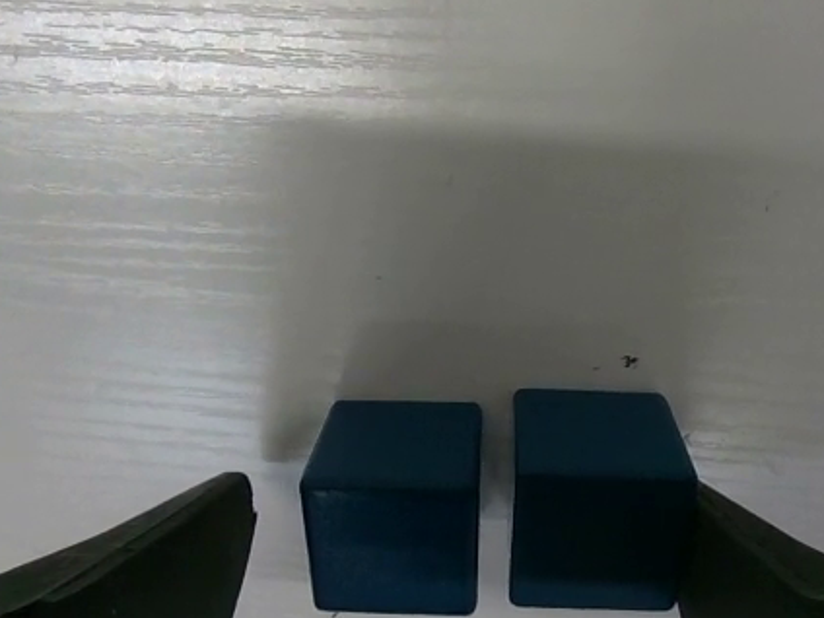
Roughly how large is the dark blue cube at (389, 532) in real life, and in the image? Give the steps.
Actual size ≈ 3.9 cm
Endpoints: (387, 613), (393, 403)
Size in the image = √((393 - 387)² + (613 - 403)²) = 210 px
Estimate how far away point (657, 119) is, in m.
0.125
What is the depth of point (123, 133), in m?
0.128
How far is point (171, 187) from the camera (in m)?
0.132
